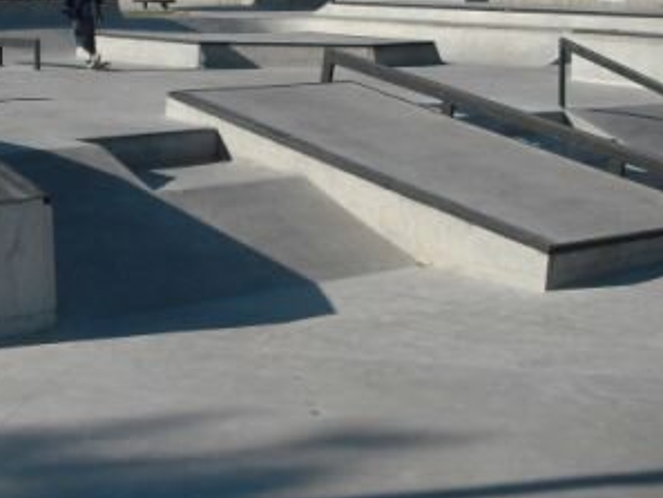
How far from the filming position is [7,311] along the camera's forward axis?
688 centimetres

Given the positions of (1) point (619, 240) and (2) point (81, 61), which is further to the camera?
(2) point (81, 61)

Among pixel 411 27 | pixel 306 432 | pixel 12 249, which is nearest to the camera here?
pixel 306 432

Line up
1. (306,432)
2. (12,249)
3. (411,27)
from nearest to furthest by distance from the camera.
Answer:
1. (306,432)
2. (12,249)
3. (411,27)

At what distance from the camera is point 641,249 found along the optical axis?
894 cm

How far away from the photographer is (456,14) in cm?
2283

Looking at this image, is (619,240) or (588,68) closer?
(619,240)

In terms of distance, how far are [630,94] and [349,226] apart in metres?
6.95

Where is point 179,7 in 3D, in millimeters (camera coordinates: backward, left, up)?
(-34196, 3896, 6200)

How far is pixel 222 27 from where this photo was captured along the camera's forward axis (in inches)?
913

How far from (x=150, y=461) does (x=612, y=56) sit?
1260cm

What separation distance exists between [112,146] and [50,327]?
2879 millimetres

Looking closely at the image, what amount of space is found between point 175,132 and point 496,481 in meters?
5.52

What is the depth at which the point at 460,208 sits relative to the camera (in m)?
8.77

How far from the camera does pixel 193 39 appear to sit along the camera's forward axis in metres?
16.9

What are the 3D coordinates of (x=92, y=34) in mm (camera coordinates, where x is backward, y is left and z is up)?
(-16188, 2914, 2617)

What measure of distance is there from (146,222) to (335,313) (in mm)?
1579

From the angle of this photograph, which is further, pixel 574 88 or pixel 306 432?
pixel 574 88

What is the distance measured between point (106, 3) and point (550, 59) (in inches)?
376

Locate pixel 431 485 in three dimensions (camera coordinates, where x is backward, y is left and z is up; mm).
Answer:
(-5090, -370, -878)

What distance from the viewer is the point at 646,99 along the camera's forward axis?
14861mm

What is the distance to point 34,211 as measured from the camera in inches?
272

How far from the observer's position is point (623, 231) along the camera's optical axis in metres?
8.90
